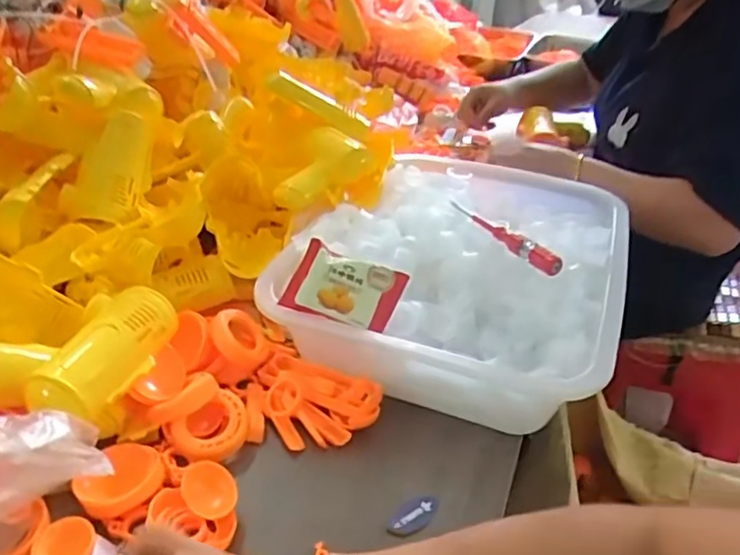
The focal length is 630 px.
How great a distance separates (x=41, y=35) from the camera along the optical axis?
69.1 centimetres

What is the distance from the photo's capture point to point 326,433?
0.507 m

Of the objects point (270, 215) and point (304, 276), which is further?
point (270, 215)

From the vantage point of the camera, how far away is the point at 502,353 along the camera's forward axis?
20.53 inches

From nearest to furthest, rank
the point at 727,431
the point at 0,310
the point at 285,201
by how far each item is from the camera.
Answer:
1. the point at 0,310
2. the point at 285,201
3. the point at 727,431

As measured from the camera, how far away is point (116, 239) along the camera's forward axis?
1.843 ft

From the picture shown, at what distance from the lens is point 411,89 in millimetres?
1195

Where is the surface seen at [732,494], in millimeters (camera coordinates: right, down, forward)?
(433, 259, 743)

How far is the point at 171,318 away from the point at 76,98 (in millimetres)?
258

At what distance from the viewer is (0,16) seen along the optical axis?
0.670 meters

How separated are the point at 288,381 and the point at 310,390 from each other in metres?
0.021

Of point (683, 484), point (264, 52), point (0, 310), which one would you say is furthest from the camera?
point (264, 52)

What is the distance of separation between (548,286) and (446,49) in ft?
2.937

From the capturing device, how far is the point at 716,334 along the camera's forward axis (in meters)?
1.051

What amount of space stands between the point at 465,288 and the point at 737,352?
27.79 inches

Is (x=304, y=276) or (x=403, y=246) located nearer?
(x=304, y=276)

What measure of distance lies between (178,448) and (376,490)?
0.155m

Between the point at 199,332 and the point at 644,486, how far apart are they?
0.588 metres

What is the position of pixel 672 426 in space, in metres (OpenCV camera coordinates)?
(0.767, 0.378, 1.580)

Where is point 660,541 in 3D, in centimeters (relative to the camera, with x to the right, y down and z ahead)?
(15.1, 13.8, 32.5)

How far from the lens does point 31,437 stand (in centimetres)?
36.9

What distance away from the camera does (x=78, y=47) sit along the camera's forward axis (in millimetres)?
676

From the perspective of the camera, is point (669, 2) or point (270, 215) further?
point (669, 2)
